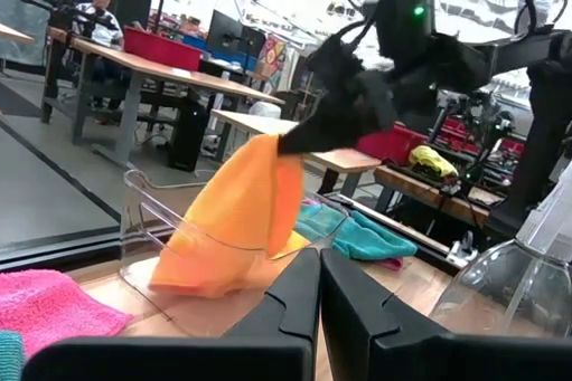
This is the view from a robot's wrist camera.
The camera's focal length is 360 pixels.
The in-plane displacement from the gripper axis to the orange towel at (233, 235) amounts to 7 centimeters to the left and 10 centimeters down.
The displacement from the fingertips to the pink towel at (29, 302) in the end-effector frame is 22 centimeters to the left, 12 centimeters down and 15 centimeters forward.
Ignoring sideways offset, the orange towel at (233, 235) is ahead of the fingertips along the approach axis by 23 centimeters.
